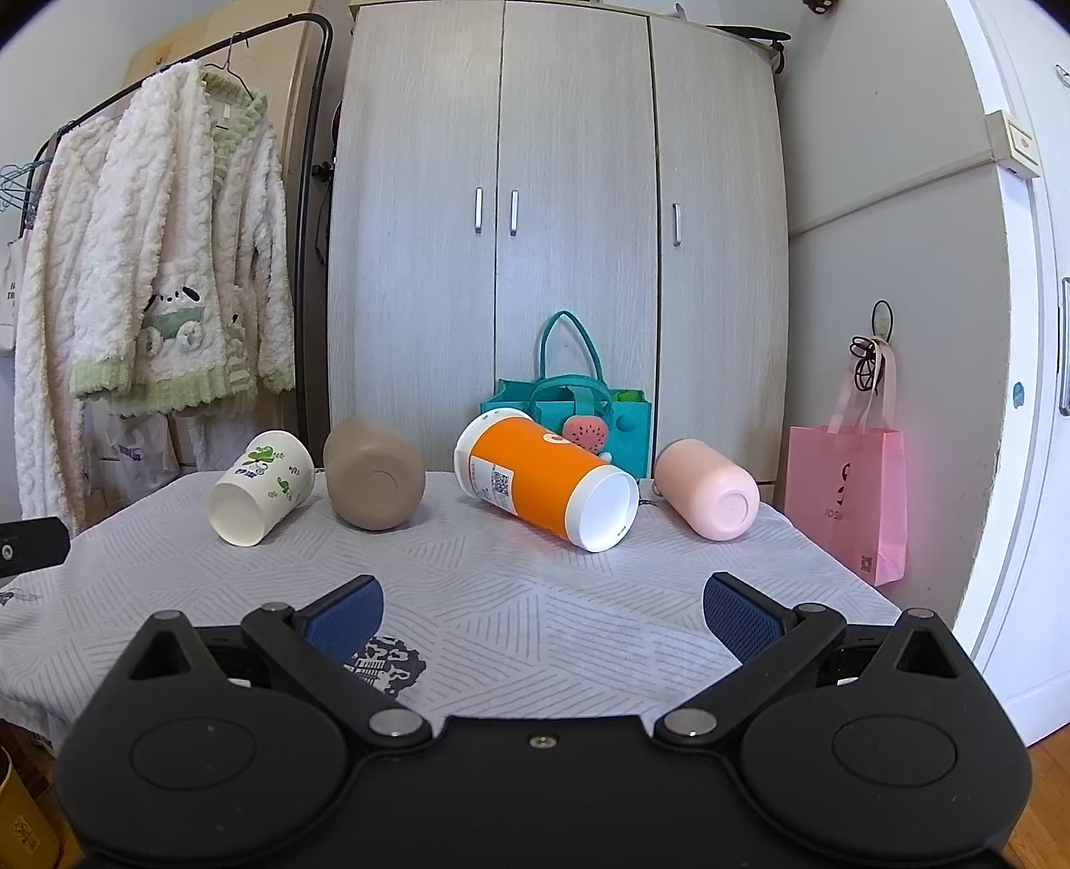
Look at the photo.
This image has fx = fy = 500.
Suppose another picture is butted against this photo's right edge. Is the pink gift bag located at (x=844, y=493) nearer that shared border than the opposite edge? Format: JSON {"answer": "yes"}
To get the pink cup out of the picture by the longest sideways route, do I slide it right or left? Format: JSON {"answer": "left"}
Should someone behind the camera, looking the same way, grab the pink cup with their left or right hand if they want to reach across their body? Format: JSON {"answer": "left"}
